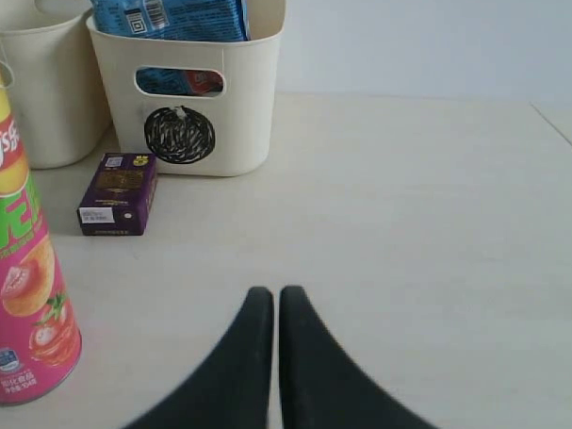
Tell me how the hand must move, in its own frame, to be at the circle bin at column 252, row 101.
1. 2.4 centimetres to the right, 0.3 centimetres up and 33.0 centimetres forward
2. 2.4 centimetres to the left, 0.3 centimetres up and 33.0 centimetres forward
2.
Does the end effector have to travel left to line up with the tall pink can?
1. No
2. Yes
2.
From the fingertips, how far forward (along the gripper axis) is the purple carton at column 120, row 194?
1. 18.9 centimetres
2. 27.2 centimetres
2.
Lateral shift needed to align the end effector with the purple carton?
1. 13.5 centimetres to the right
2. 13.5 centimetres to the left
2.
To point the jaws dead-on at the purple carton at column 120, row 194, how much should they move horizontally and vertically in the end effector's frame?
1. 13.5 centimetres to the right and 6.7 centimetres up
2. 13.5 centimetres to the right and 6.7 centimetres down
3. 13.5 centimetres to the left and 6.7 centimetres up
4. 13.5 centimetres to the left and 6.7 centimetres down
4.
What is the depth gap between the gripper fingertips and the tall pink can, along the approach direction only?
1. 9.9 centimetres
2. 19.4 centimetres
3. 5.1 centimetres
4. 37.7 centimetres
1.
